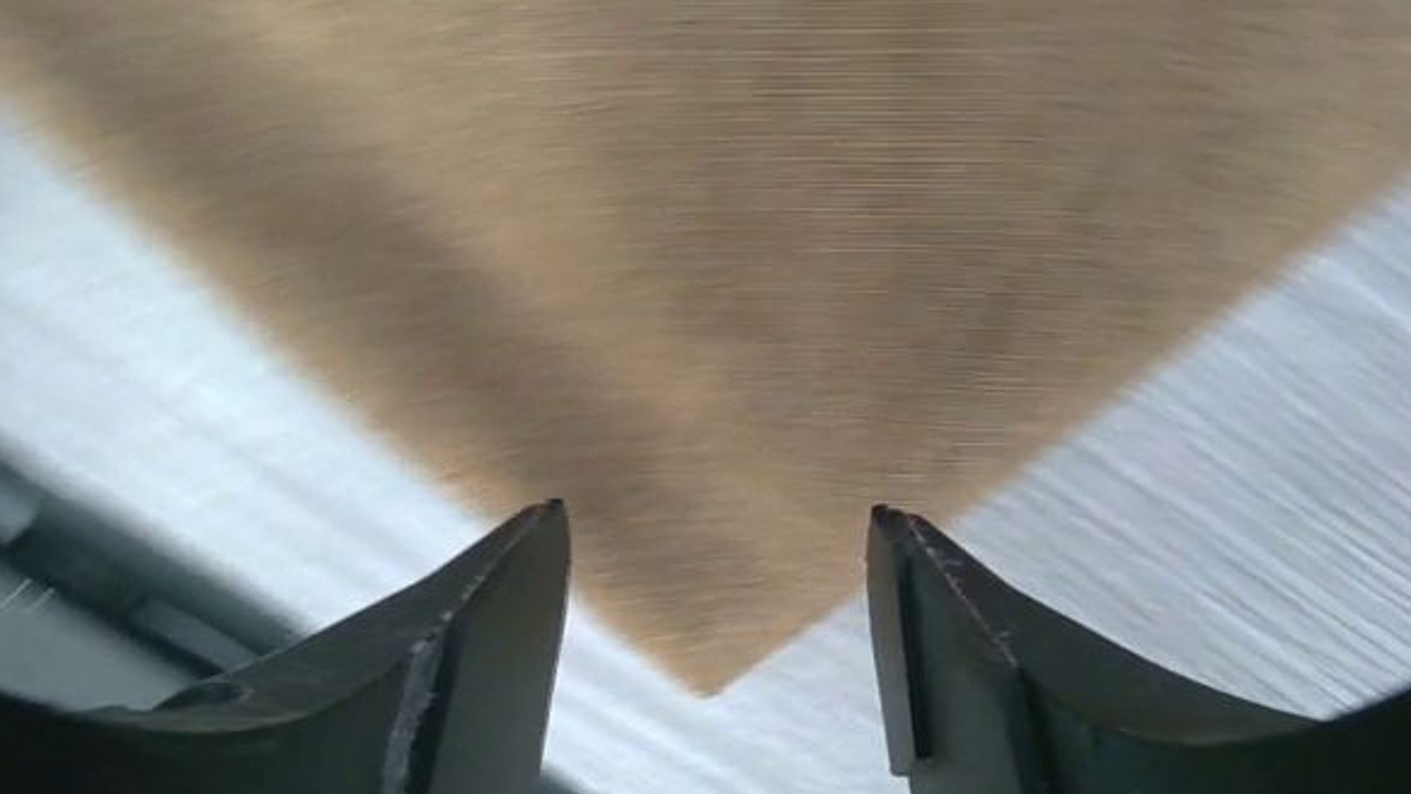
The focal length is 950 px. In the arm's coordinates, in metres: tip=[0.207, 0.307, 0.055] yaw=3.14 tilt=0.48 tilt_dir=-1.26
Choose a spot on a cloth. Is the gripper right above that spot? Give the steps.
Cloth: at (724, 197)
Spot straight below the gripper: (756, 428)
Error right in the image ≈ -0.006 m
Error up in the image ≈ 0.045 m
Image right, in the arm's axes = (cos(yaw), sin(yaw)) = (cos(3.14), sin(3.14)) = (-1.000, 0.002)
Image up, in the arm's axes = (-sin(yaw), cos(yaw)) = (-0.002, -1.000)
Move = error right × image right + error up × image up = -0.006 × (-1.000, 0.002) + 0.045 × (-0.002, -1.000) = (0.006, -0.045) m
New position = tip + move = (0.207, 0.307) + (0.006, -0.045) = (0.213, 0.262) m
Length of the move = √(0.006² + (-0.045)²) = 0.045 m
Lined up (within 0.02 m)? 0.045 ≥ 0.02, so no
